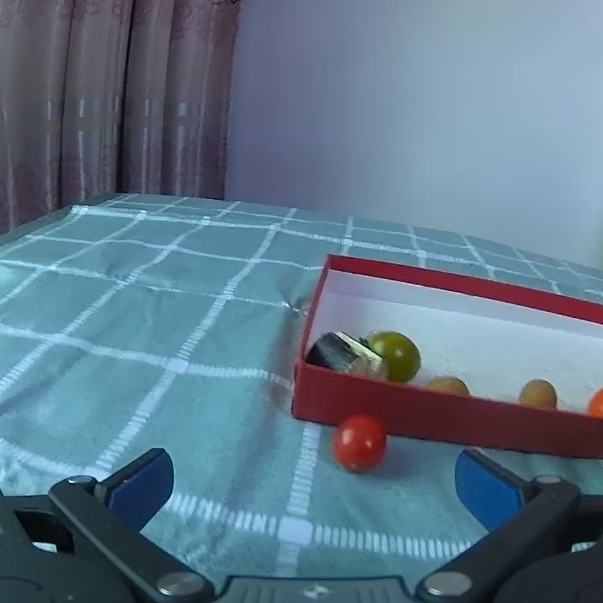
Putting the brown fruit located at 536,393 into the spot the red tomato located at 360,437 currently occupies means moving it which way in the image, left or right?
Left
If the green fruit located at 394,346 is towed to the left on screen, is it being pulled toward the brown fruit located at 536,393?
No
